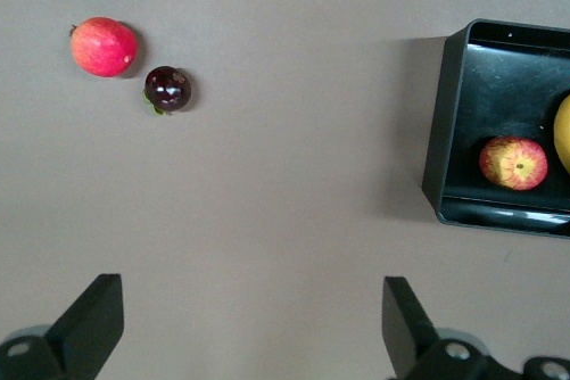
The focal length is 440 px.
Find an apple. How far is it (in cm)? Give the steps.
Location: (512, 162)
Opposite edges: (513, 135), (513, 189)
Size in pixels = 189 - 135 = 54 px
Physical size: about 6.7 cm
Depth = focal length * physical size / size in pixels = 440 * 6.7 / 54 = 54.6 cm
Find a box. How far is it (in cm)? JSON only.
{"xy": [507, 73], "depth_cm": 59.7}
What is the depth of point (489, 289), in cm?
63.8
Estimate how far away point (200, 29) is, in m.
0.61
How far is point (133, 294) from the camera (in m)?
0.67
